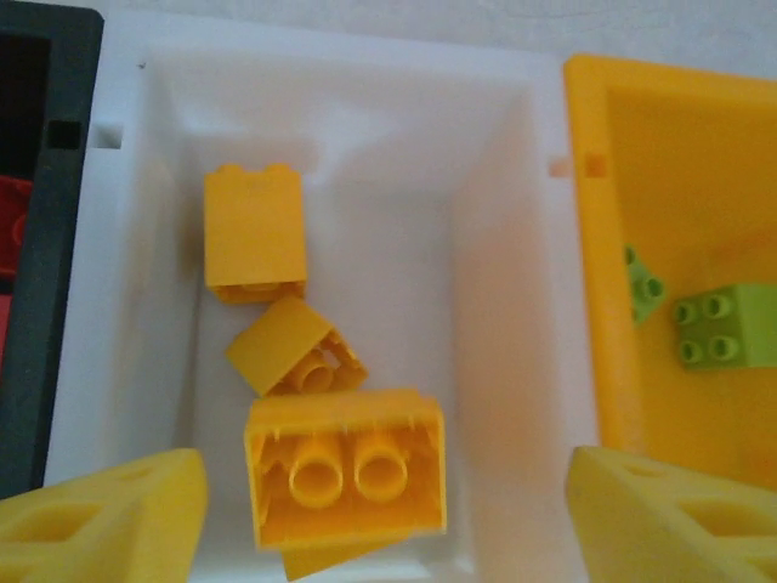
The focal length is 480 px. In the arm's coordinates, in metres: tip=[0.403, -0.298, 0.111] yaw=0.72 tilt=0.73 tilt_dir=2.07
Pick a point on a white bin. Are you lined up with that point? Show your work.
White bin: pixel (430, 148)
Spot straight below the gripper: (366, 462)
Error right in the picture ≈ 0.023 m
Error up in the picture ≈ 0.096 m
Picture right, in the arm's axes = (cos(yaw), sin(yaw)) = (cos(0.72), sin(0.72)) = (0.752, 0.659)
Picture up, in the arm's axes = (-sin(yaw), cos(yaw)) = (-0.659, 0.752)
Move = error right × picture right + error up × picture up = 0.023 × (0.752, 0.659) + 0.096 × (-0.659, 0.752) = (-0.046, 0.087) m
Goal = tip + move = (0.403, -0.298) + (-0.046, 0.087) = (0.357, -0.211) m
Distance to move = √((-0.046)² + 0.087²) = 0.098 m
Lined up (within 0.02 m)? 0.098 ≥ 0.02, so no
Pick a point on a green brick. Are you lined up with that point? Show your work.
Green brick: pixel (726, 324)
Spot straight below the gripper: (366, 462)
Error right in the picture ≈ 0.145 m
Error up in the picture ≈ 0.043 m
Picture right, in the arm's axes = (cos(yaw), sin(yaw)) = (cos(0.72), sin(0.72)) = (0.752, 0.659)
Picture up, in the arm's axes = (-sin(yaw), cos(yaw)) = (-0.659, 0.752)
Move = error right × picture right + error up × picture up = 0.145 × (0.752, 0.659) + 0.043 × (-0.659, 0.752) = (0.081, 0.128) m
Goal = tip + move = (0.403, -0.298) + (0.081, 0.128) = (0.484, -0.170) m
Distance to move = √(0.081² + 0.128²) = 0.151 m
Lined up (within 0.02 m)? 0.151 ≥ 0.02, so no
